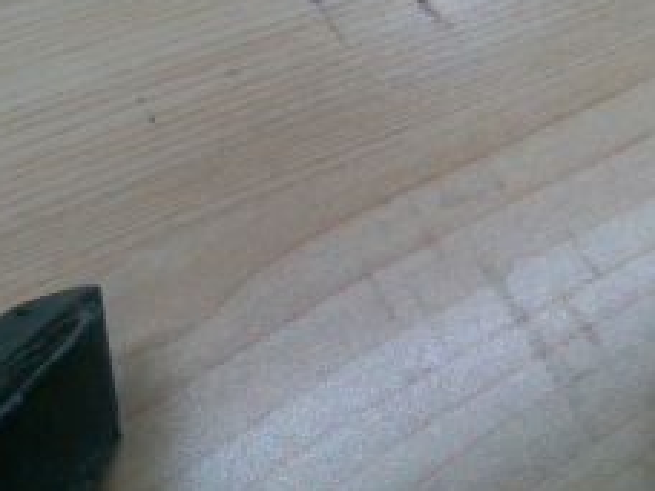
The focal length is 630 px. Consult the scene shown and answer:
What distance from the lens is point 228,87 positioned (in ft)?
0.422

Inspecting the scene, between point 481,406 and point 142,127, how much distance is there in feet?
0.270

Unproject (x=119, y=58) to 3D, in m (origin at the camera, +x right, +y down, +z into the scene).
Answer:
(-0.043, -0.039, 0.134)

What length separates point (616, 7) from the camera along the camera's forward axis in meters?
0.135

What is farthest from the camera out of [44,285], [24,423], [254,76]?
[254,76]

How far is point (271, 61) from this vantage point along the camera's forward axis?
13.1 centimetres

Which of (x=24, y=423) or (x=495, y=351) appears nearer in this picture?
(x=24, y=423)

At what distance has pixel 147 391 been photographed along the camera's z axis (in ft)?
0.327

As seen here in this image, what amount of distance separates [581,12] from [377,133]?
0.055 metres

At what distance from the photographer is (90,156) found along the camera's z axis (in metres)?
0.122

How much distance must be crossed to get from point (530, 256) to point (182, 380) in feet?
0.205

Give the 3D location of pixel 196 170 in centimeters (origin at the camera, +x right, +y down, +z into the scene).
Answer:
(-2.4, -1.4, 11.9)

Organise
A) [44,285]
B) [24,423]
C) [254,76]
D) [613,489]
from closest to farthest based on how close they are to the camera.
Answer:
[24,423] → [613,489] → [44,285] → [254,76]

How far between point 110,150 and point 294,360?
2.21 inches

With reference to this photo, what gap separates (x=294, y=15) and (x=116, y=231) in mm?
61

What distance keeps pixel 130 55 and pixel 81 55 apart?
1.0 cm

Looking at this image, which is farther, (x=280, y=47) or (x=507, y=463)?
(x=280, y=47)

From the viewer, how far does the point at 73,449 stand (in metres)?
0.074

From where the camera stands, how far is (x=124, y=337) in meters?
0.104

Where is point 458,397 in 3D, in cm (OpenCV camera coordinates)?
(2.1, 2.4, 9.7)

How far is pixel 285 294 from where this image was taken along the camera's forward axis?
10.7 centimetres

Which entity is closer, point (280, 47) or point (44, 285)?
point (44, 285)

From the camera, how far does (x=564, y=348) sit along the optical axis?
0.327ft
